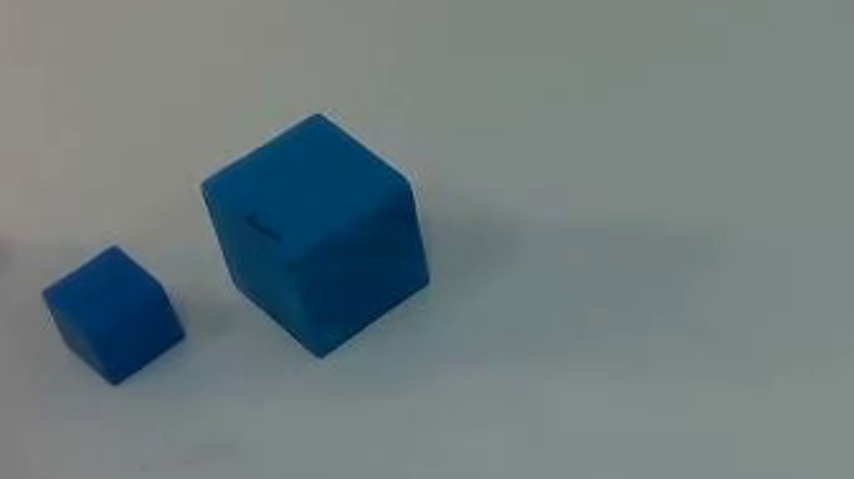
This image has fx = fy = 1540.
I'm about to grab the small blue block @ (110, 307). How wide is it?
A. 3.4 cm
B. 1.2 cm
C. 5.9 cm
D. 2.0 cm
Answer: A. 3.4 cm
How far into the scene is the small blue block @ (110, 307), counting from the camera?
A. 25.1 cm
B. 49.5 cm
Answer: B. 49.5 cm
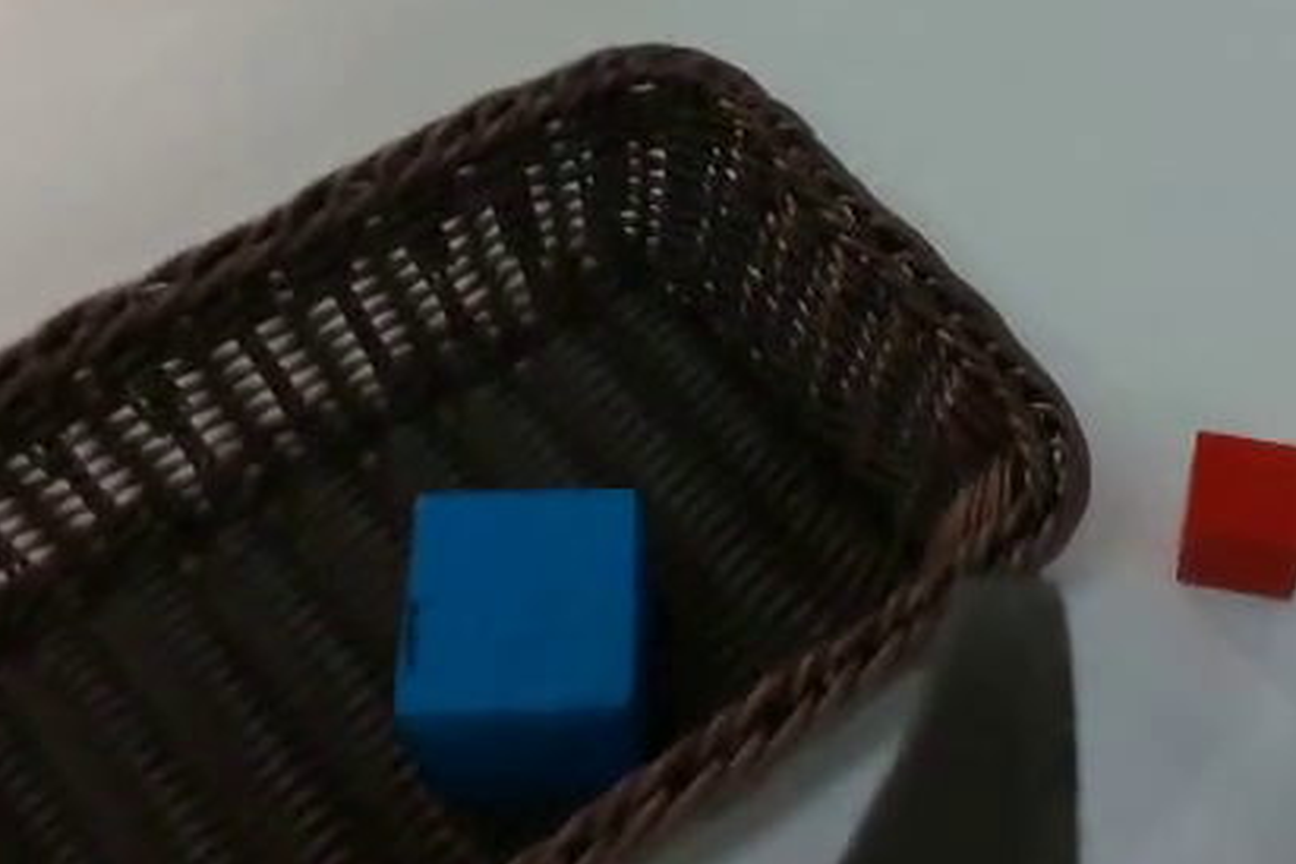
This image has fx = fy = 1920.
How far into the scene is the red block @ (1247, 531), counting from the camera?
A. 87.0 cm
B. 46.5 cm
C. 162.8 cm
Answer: B. 46.5 cm
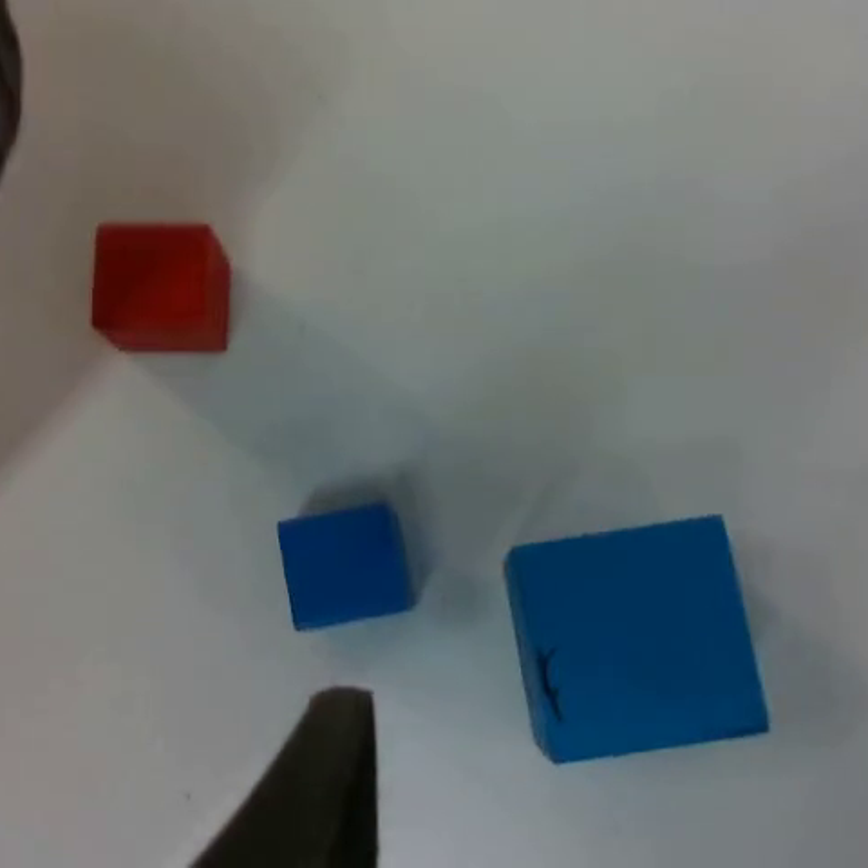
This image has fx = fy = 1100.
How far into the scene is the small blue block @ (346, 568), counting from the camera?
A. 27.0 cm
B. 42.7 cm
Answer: A. 27.0 cm
